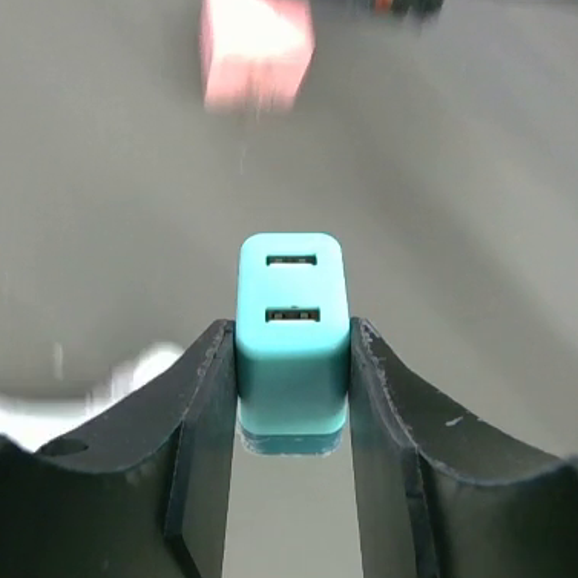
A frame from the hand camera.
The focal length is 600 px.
Of the teal USB plug and the pink socket cube, which lies nearer to the camera? The teal USB plug.
